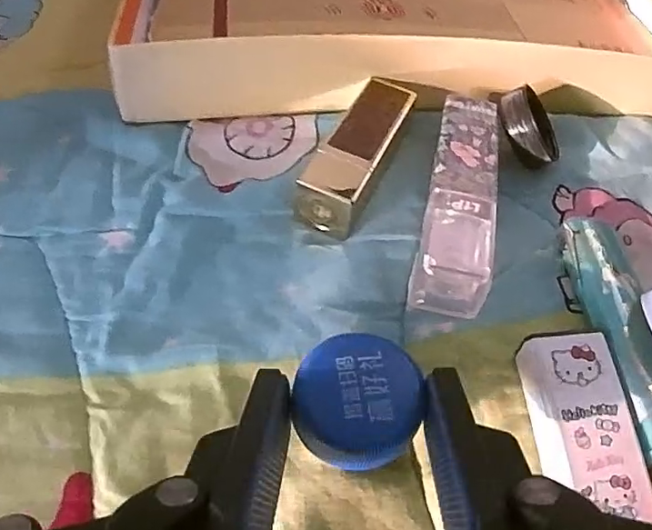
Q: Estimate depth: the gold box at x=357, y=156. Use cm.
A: 16.5
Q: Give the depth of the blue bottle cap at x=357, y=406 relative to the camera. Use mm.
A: 113
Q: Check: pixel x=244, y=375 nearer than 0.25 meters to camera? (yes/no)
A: Yes.
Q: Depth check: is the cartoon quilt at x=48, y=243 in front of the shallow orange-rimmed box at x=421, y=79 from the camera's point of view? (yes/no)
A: Yes.
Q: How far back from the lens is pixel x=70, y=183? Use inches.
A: 6.7
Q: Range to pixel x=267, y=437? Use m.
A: 0.100
